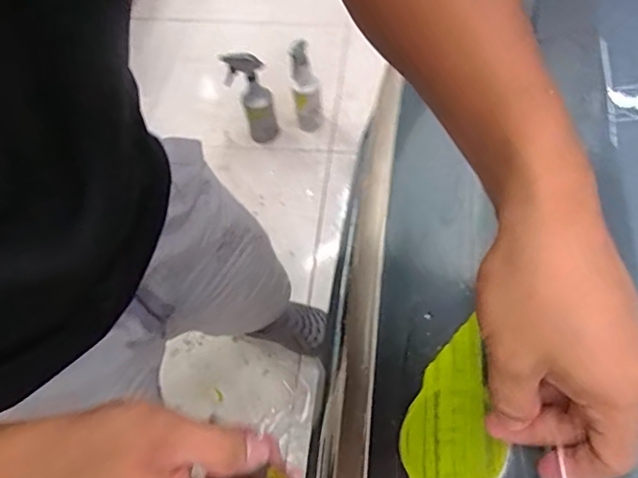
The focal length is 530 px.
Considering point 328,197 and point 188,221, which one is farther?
point 328,197

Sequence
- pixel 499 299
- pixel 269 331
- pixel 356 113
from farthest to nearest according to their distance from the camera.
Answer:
pixel 356 113, pixel 269 331, pixel 499 299

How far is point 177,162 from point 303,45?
1.018m

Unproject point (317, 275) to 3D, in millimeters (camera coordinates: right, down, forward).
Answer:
(-4, 100, 1454)

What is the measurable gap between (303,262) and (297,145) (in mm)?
403

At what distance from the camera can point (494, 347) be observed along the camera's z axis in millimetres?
230

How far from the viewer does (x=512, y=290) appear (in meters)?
0.222

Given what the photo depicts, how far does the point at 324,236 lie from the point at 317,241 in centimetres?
2.6

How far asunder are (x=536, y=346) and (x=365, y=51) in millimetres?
1598

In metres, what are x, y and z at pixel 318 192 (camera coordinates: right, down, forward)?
(-0.002, -0.137, 1.560)

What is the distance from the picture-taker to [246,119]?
1.628 metres

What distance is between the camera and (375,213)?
1.528 ft

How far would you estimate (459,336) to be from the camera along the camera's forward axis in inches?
12.90

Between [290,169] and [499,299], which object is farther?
[290,169]

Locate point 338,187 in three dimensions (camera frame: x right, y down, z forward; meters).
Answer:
(0.058, -0.151, 1.562)

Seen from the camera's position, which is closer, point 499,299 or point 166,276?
point 499,299

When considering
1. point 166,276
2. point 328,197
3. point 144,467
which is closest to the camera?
point 144,467

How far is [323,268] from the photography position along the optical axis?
1466 millimetres

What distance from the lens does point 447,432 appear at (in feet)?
1.005

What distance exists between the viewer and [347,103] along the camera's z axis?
1.742 meters

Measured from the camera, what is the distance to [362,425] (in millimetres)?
357

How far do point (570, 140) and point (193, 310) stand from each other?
20.33 inches

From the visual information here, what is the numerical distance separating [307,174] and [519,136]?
1378 mm
